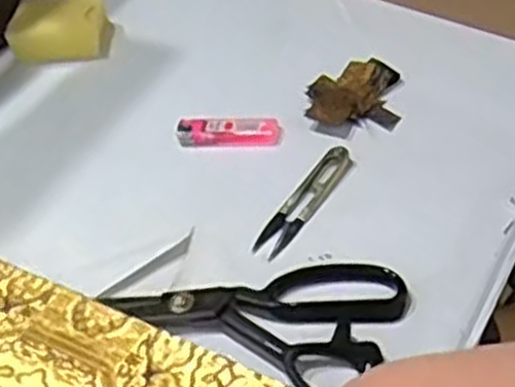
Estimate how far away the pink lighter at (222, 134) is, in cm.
63.2
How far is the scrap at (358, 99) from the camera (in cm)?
65.5
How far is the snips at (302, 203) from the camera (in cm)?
57.4
